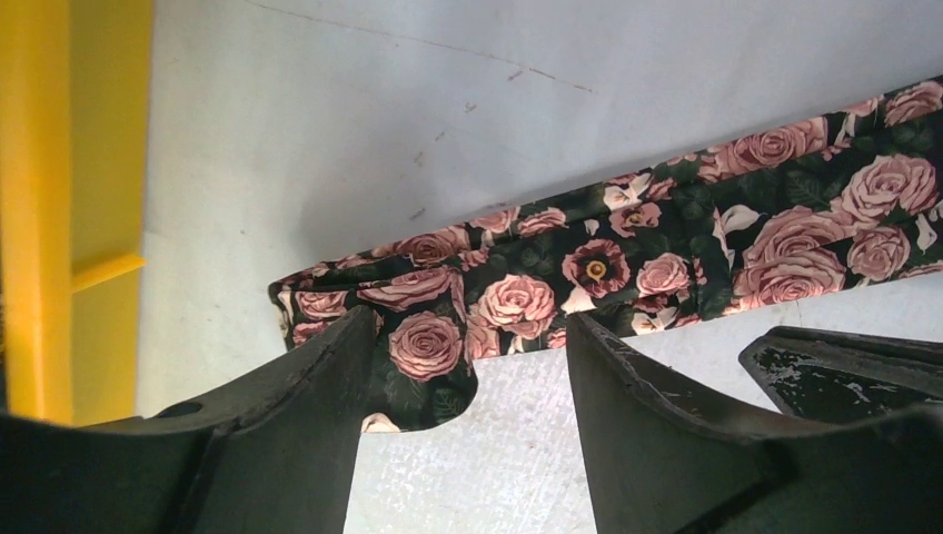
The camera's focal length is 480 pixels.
Is 'go right' good advice for getting the gripper to the black rose-printed fabric necktie, judging by the camera view? -> Yes.
If the image is split into two equal columns numbered 0 and 1 from the right, which holds the black rose-printed fabric necktie, column 1 or column 0? -> Column 0.
